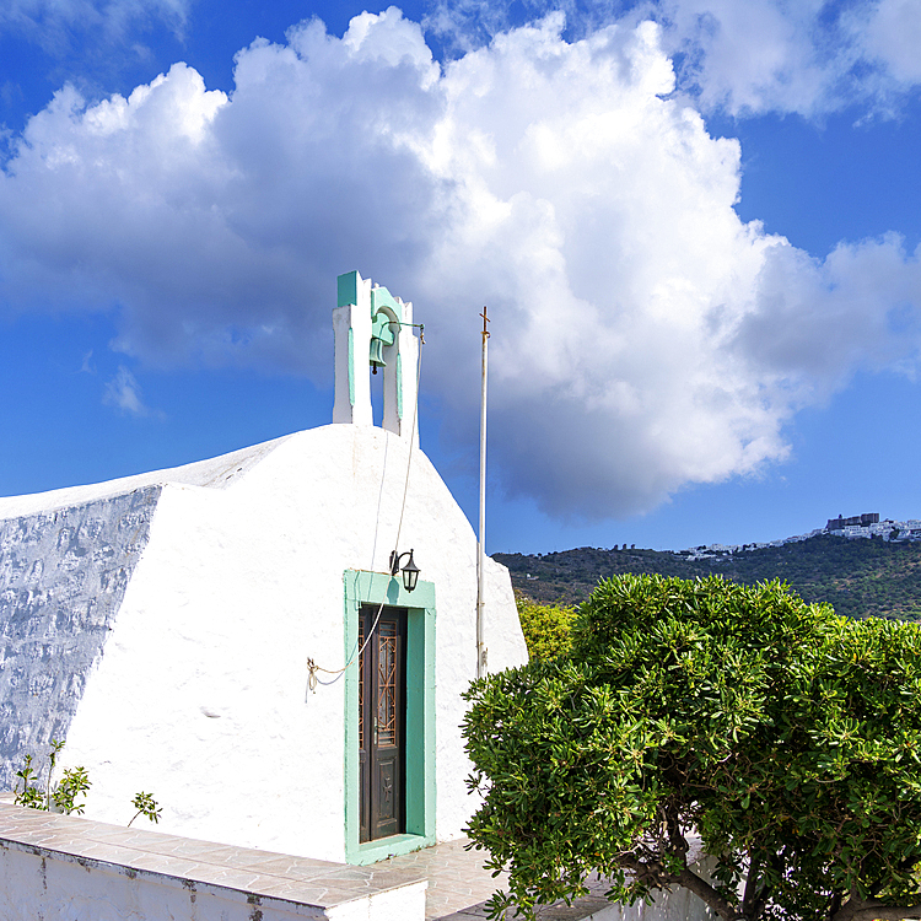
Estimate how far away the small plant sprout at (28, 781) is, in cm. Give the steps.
Opposite edges: (29, 754), (26, 807)
True size ≈ 31.2 cm
Size in the image = √((29 - 26)² + (807 - 754)²) = 53 px
Focal length ≈ 890 px
Distance = focal length × true size / size in the image = 890 × 31.2 / 53 = 523.9 cm
